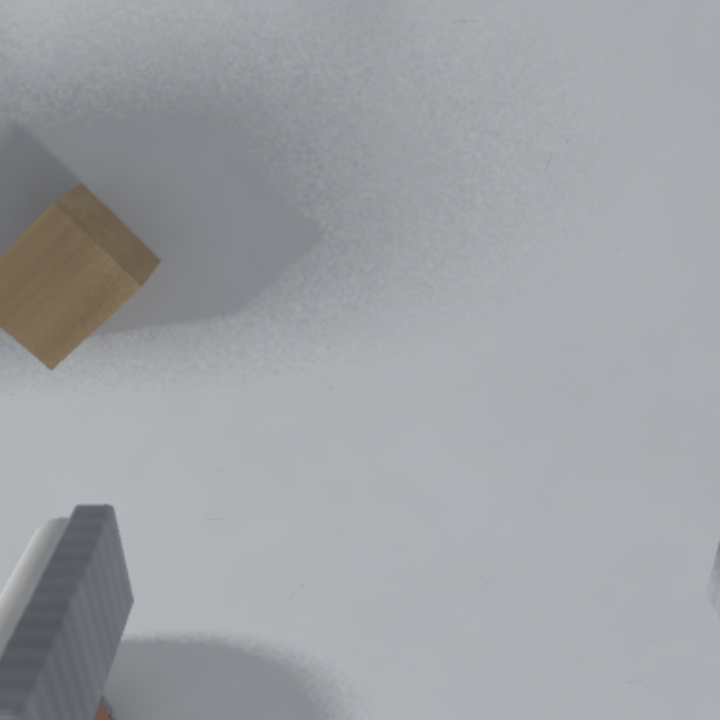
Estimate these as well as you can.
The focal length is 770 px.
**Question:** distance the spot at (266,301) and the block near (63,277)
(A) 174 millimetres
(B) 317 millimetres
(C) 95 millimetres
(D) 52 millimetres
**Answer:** D

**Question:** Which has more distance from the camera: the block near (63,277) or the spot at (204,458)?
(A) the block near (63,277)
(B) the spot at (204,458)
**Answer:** B

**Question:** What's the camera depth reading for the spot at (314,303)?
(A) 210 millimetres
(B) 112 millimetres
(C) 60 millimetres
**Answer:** A

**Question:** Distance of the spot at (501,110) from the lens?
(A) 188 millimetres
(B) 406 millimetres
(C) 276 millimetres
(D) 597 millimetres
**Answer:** A

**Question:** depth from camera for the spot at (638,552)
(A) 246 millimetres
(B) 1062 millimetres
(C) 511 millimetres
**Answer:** A

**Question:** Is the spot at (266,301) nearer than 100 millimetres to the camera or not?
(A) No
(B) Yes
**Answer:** A

